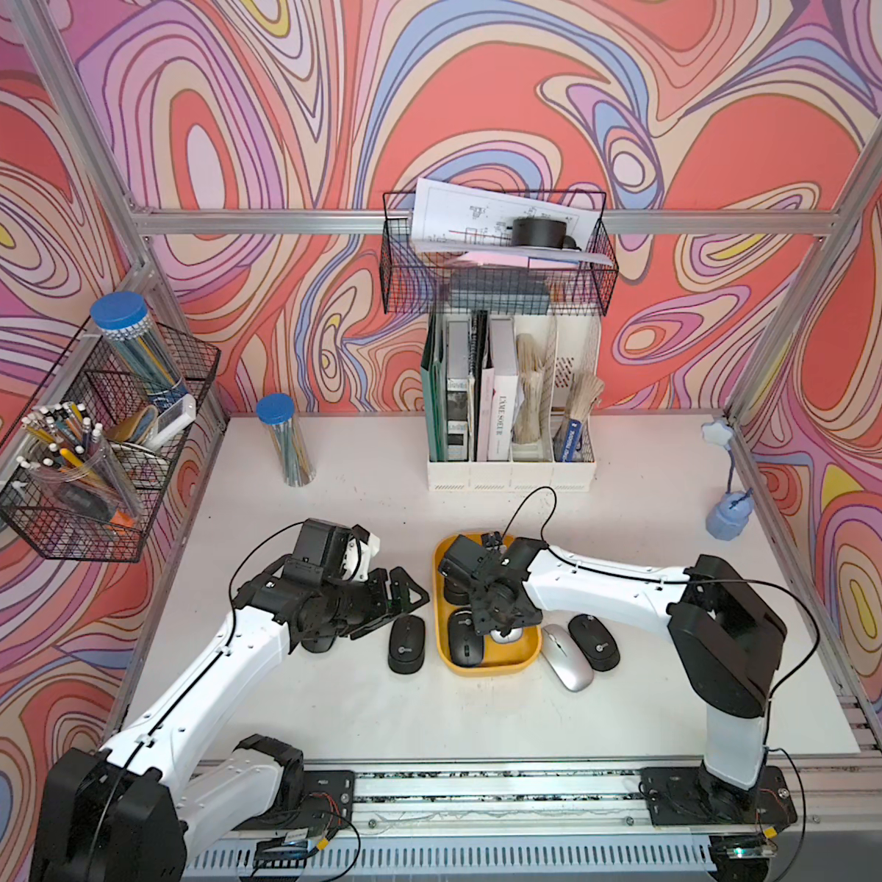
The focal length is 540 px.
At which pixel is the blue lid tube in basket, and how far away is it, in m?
(123, 319), 0.704 m
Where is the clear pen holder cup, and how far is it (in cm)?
(62, 442), 61.0 cm
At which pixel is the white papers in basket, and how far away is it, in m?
(444, 214), 0.868 m
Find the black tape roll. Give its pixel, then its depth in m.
(527, 232), 0.842 m
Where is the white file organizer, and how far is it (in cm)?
(511, 401), 96.4 cm
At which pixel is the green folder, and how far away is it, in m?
(434, 375), 0.885 m
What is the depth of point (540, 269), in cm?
80.0
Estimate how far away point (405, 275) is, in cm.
102.0
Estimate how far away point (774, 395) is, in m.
1.125
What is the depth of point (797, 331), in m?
1.051
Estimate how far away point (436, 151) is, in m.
0.853
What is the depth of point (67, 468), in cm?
61.3
